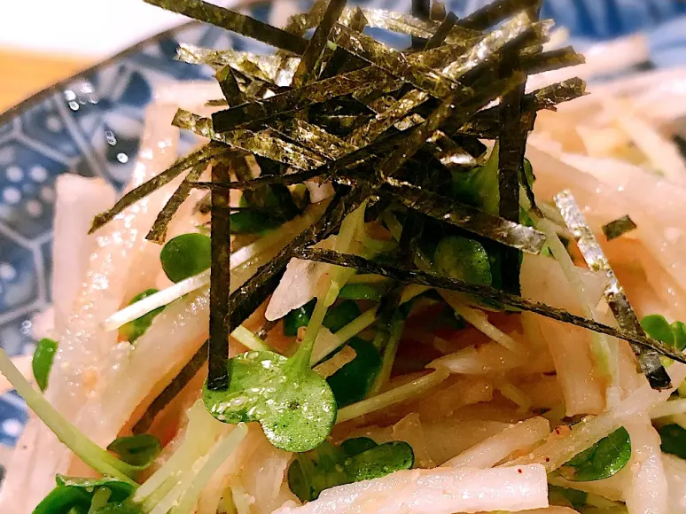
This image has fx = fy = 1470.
The maximum extent of the green sprout leaf near (x=276, y=399) is roughly 15 millimetres.
